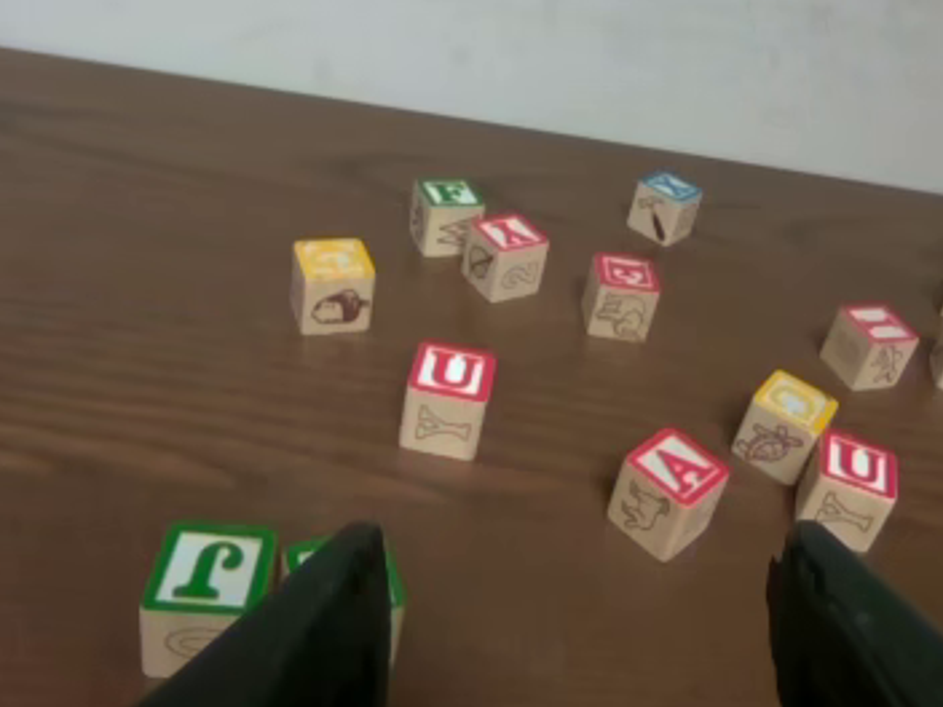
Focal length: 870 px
distance left right from fingers to the yellow block? [cm] Return JSON. Positive means right. Answer: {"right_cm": -10.3}
how far till the fingertips are even with the yellow block
[cm] Return JSON. Answer: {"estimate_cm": 26.1}
